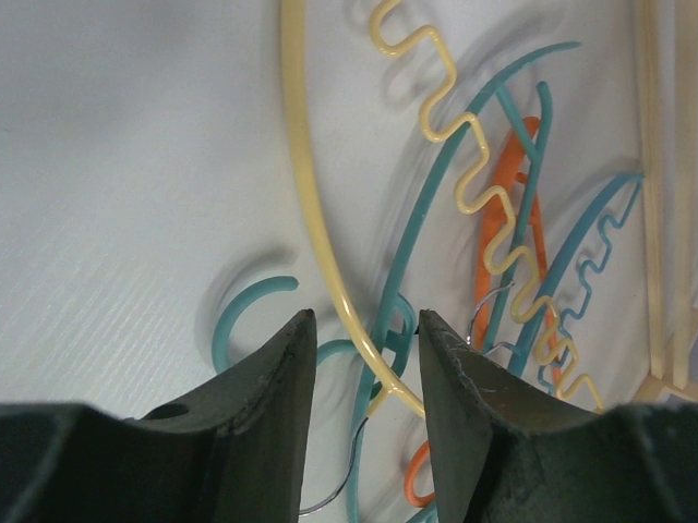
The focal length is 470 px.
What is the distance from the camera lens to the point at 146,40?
0.529 feet

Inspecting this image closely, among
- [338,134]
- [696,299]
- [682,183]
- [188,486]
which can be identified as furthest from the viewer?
[696,299]

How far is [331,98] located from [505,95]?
0.374 feet

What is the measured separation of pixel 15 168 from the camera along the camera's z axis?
0.491 feet

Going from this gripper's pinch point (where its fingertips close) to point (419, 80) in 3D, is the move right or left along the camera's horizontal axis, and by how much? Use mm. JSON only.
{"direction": "right", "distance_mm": 30}

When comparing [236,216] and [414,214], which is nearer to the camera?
[236,216]

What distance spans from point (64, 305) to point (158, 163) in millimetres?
60

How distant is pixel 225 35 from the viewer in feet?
0.577

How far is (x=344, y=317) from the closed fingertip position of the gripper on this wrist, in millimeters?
78

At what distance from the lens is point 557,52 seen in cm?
30.6

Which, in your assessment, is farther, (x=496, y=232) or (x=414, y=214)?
(x=496, y=232)

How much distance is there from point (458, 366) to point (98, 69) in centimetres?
14.6

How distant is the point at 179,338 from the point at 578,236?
297 millimetres

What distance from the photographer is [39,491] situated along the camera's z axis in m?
0.032

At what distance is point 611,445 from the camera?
0.035 metres

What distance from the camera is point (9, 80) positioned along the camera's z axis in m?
0.143

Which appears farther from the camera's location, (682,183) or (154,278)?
(682,183)

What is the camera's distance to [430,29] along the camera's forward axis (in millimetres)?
219

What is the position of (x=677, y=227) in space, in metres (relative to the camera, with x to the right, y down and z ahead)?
(0.327, -0.034, 0.446)

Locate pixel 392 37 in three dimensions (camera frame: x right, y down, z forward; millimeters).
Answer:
(21, -107, 222)

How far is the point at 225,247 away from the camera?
7.81 inches

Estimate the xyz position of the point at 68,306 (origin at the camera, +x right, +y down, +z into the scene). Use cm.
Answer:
(-9.9, 1.6, 16.9)

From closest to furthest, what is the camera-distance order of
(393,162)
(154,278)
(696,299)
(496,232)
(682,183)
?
(154,278) < (393,162) < (496,232) < (682,183) < (696,299)

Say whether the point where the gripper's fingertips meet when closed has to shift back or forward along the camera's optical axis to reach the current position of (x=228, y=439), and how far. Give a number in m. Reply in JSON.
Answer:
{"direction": "back", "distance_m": 0.092}

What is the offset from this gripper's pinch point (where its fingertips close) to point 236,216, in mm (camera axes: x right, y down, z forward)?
(-53, -37, 48)

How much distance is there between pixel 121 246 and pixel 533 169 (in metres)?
0.235

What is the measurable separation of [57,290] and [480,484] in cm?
15.8
